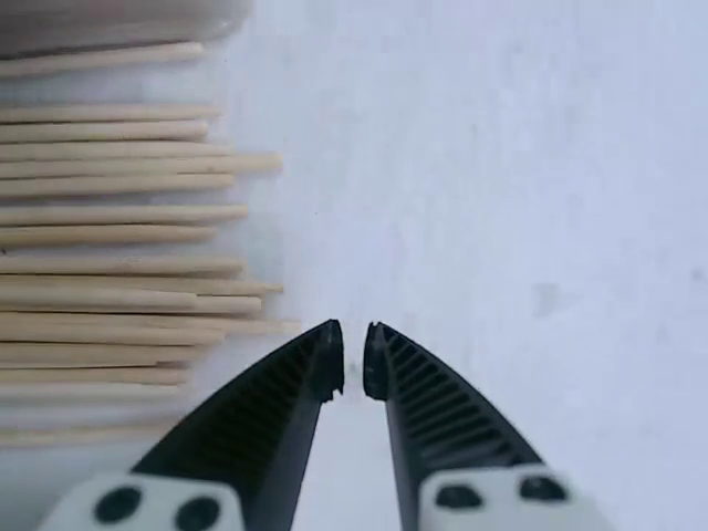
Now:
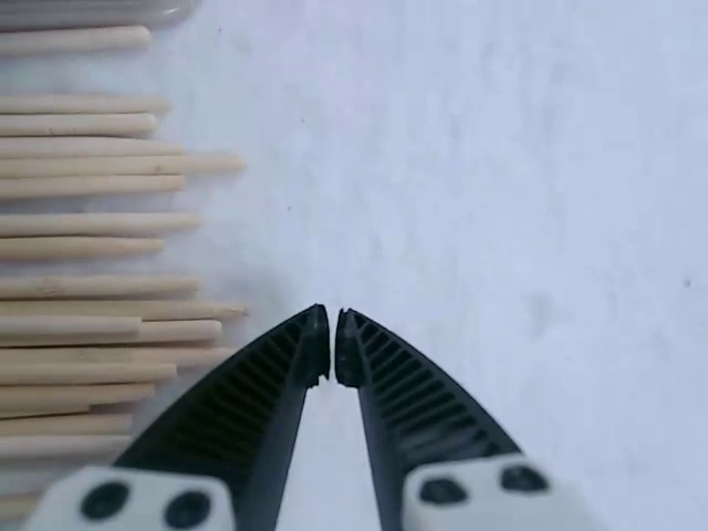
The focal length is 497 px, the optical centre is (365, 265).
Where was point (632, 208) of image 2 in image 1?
[636, 206]
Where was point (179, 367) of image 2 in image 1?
[226, 335]
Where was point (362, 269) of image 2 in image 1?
[380, 257]
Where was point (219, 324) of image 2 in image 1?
[259, 300]
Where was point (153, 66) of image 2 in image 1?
[207, 77]
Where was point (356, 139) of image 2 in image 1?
[381, 142]
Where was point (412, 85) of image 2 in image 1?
[434, 90]
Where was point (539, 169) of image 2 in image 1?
[548, 169]
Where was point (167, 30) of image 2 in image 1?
[219, 42]
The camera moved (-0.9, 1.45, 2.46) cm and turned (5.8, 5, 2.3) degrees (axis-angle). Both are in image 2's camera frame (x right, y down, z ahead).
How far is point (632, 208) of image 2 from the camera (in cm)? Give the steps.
Match in image 1: (636, 206)
Lens distortion: small
Corrected for the turn = (636, 206) rotated by (-5.8, -5, -2.3) degrees = (579, 249)
Shift in x = 579 - 632 = -53 px
Pixels from centre = 579 - 365 = 214 px
Depth = (focal length * move right - pixels from centre * move ahead) / shift = (497 * (-0.9) - 214 * 2.46) / (-53) = (-447.3 - 526.44) / (-53) = -973.74 / (-53) = 18.4 cm
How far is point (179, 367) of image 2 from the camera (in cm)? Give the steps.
Match in image 1: (226, 335)
Lens distortion: small
Corrected for the turn = (226, 335) rotated by (-5.8, -5, -2.3) degrees = (179, 397)
Shift in y = 397 - 367 = 30 px
Pixels from centre = 397 - 265 = 132 px
Depth = (focal length * move down - pixels from centre * move ahead) / shift = (497 * 1.45 - 132 * 2.46) / 30 = (720.65 - 324.72) / 30 = 395.93 / 30 = 13.2 cm
